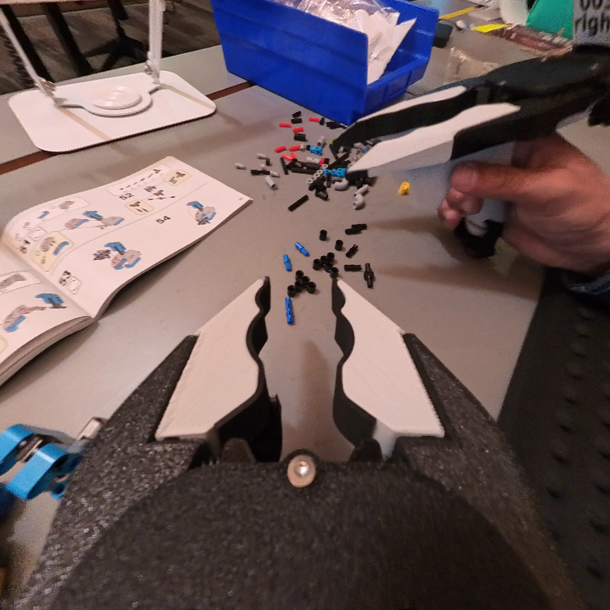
**Question:** In this image, which is closer: the spot at (198, 81) or the spot at (185, 365)?
**Answer:** the spot at (185, 365)

**Question:** camera to the spot at (87, 41) distance pls
(Unit: millimetres)
**Answer:** 2035 mm

**Question:** How far away does the spot at (541, 504) sit from the point where this was shot, in millimetres?
**Answer:** 141 mm

**Question:** Where along the depth axis is the spot at (578, 544), counting from the camera, in millimetres?
**Answer:** 133 mm

**Question:** How far apart, point to point, are the spot at (198, 81) and the spot at (541, 504), in millimetres?
**Answer:** 634 mm

**Question:** Can you tell me which is farther away, the spot at (75, 172) or the spot at (338, 134)?
**Answer:** the spot at (338, 134)

